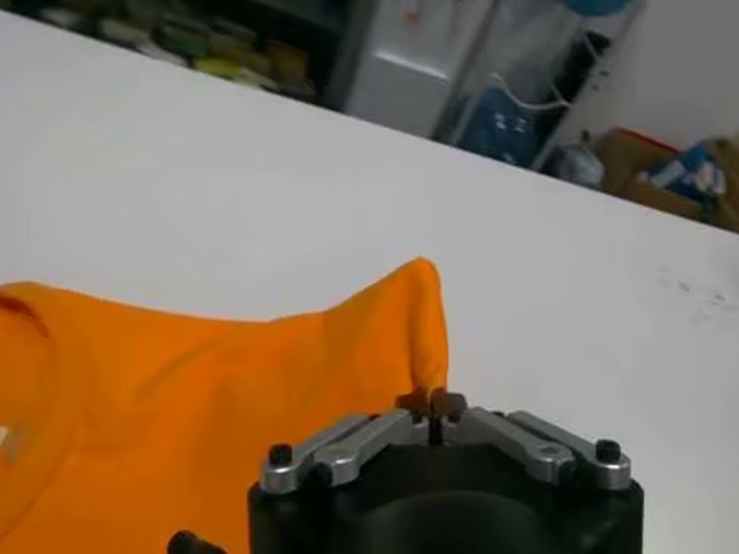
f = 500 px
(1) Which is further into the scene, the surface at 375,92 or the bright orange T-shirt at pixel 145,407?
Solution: the surface at 375,92
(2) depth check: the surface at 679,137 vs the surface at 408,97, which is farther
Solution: the surface at 679,137
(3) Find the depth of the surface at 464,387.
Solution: 382 mm
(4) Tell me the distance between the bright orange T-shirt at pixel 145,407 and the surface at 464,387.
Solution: 222 mm
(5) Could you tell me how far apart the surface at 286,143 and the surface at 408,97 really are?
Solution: 1181 mm
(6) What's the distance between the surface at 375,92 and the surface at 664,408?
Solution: 1364 mm
